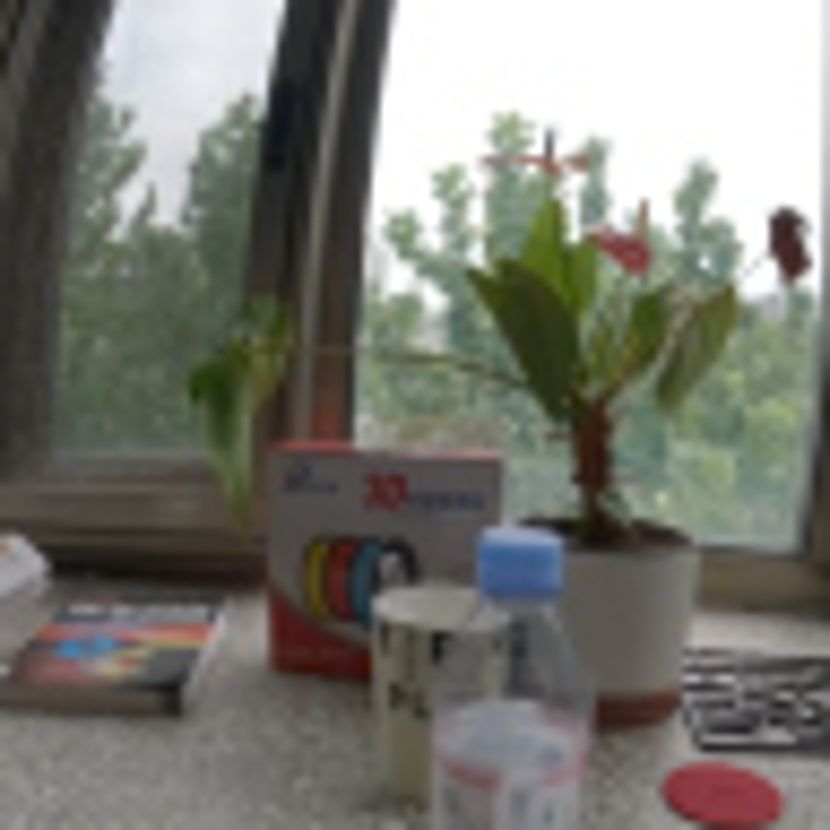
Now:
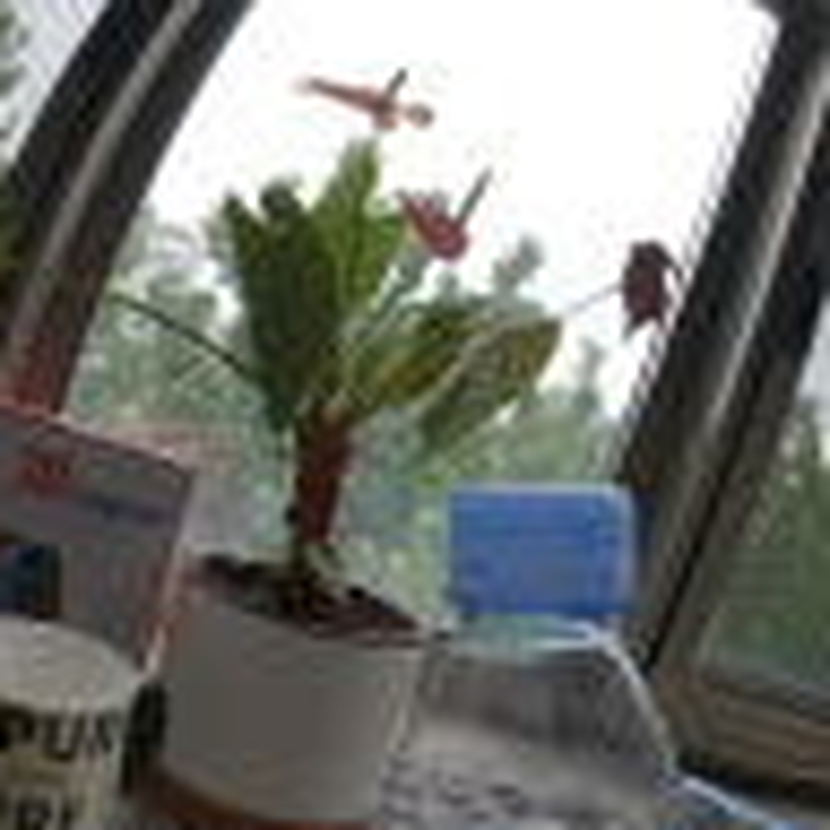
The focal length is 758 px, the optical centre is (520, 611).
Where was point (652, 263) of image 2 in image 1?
[787, 226]
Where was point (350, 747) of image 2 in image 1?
[656, 633]
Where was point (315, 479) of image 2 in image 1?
[590, 448]
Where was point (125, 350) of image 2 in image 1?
[392, 380]
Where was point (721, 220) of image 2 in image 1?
out of view
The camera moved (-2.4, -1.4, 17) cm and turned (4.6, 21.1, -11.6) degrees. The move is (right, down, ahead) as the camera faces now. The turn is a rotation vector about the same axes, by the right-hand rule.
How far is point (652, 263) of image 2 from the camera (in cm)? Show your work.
In image 1: (787, 226)
Lens distortion: too large to triangulate
Depth by eye ≈ 47.9 cm
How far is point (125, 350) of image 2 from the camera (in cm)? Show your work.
In image 1: (392, 380)
Lens distortion: too large to triangulate
Depth by eye ≈ 69.4 cm
